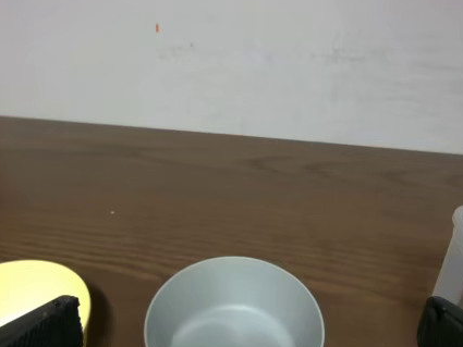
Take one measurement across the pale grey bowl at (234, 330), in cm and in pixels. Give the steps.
Real size ≈ 12.1 cm
Opposite edges: (145, 321), (323, 321)
Size in the image = 323 - 145 = 178 px
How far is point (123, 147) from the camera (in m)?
0.559
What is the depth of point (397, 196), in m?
0.472
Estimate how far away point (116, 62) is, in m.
0.569
